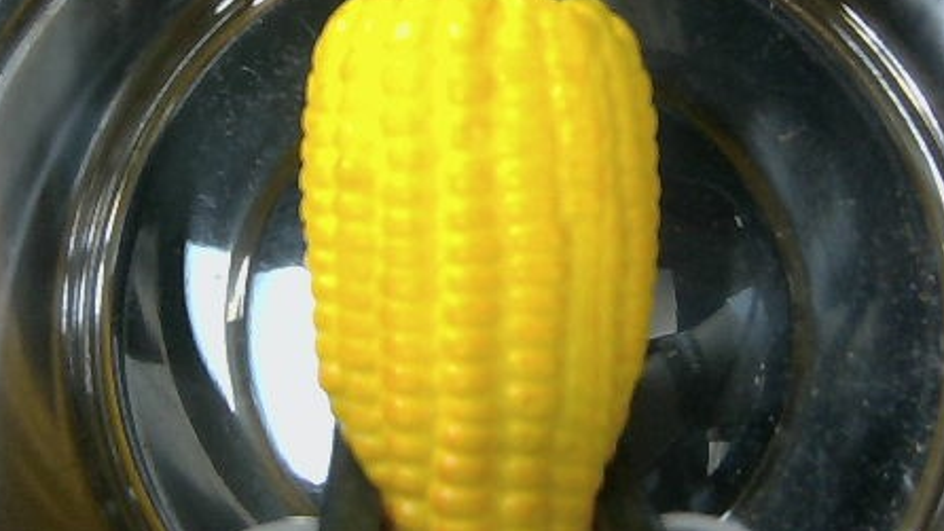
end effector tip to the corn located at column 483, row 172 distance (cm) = 5.8
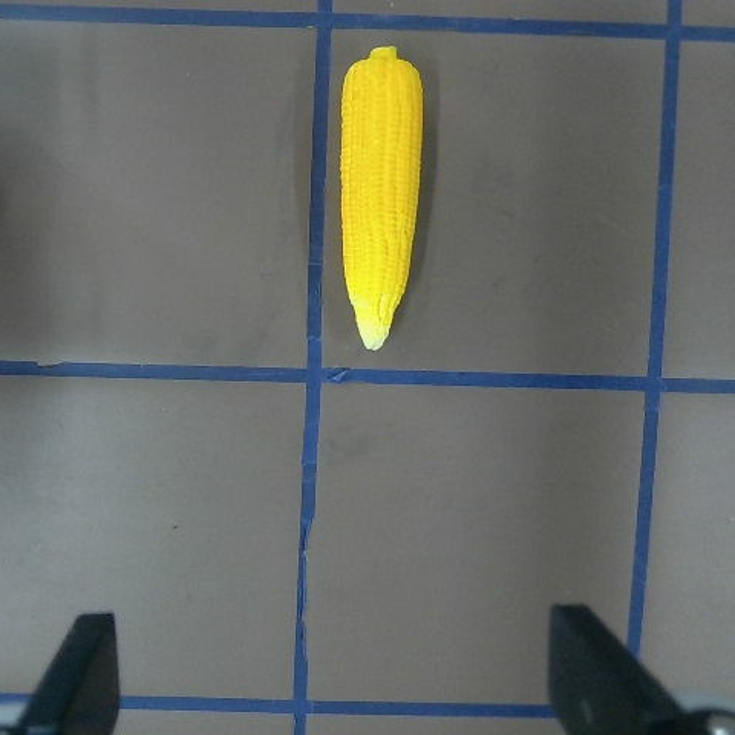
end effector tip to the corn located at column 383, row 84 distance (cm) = 36.3
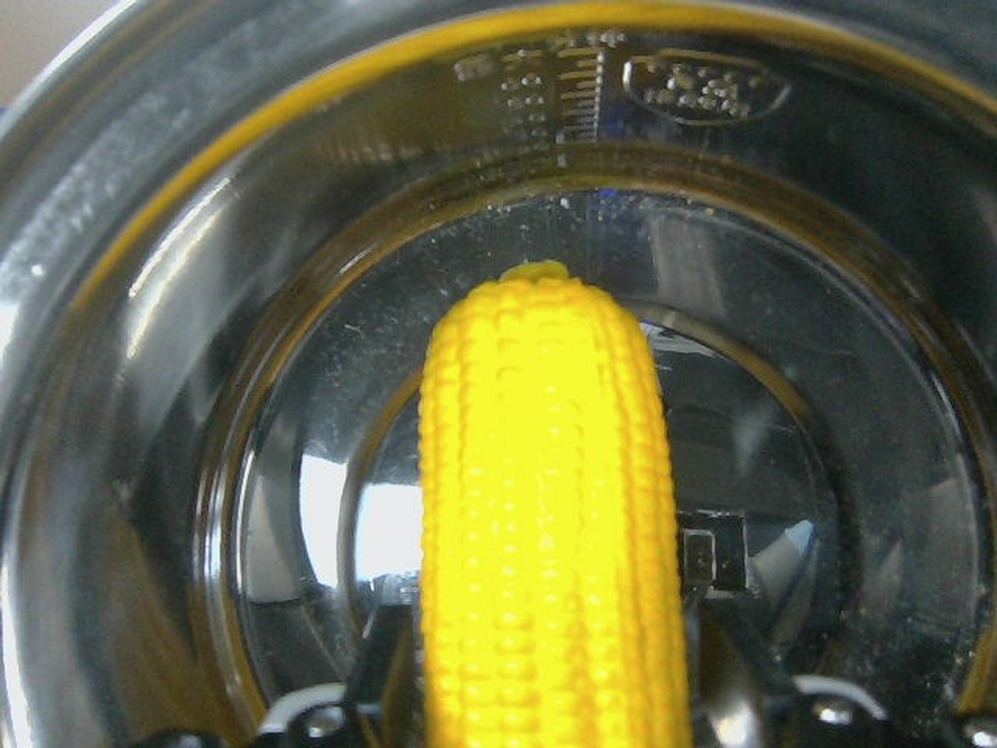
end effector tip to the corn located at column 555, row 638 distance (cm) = 3.1
